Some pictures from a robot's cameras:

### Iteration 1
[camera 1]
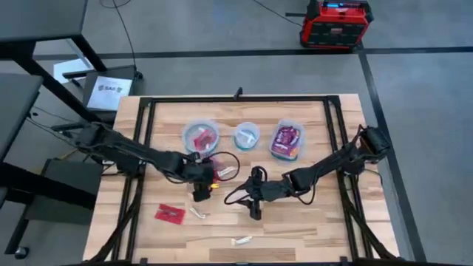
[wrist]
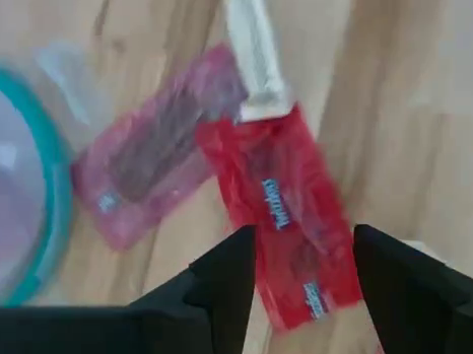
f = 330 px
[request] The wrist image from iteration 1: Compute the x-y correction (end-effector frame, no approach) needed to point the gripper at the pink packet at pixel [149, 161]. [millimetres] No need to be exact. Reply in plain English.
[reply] The move is 75 millimetres to the left and 10 millimetres up.

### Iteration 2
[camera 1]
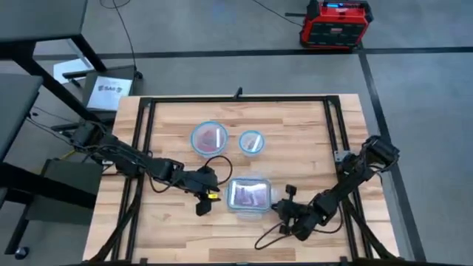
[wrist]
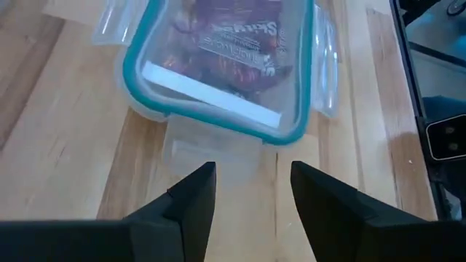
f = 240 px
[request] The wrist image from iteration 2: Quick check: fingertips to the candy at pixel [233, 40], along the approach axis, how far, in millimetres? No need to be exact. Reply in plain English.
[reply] The candy at pixel [233, 40]: 156 millimetres.
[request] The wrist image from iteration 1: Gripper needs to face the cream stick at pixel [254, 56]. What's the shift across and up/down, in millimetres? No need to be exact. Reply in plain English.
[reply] It needs 22 millimetres to the left and 60 millimetres up.
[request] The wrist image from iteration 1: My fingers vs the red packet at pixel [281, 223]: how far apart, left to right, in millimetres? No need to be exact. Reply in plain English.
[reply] For the red packet at pixel [281, 223]: 9 millimetres to the left.
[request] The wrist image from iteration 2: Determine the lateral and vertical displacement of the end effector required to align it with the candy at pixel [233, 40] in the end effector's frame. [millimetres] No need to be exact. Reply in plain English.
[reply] Roughly 12 millimetres to the left and 63 millimetres up.
